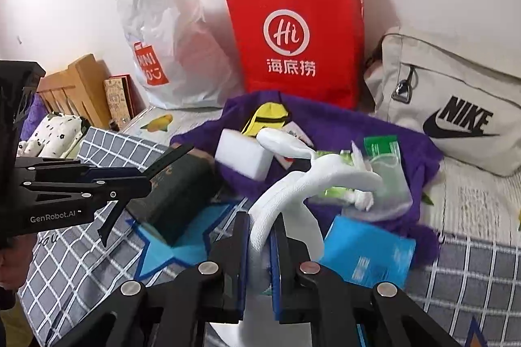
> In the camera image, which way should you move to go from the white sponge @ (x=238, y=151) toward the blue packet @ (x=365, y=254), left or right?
right
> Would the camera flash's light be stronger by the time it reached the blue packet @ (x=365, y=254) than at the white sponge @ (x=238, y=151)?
yes
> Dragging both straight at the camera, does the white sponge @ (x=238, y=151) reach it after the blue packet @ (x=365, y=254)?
yes
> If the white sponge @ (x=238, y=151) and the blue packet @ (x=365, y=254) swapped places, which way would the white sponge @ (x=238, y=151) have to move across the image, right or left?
right
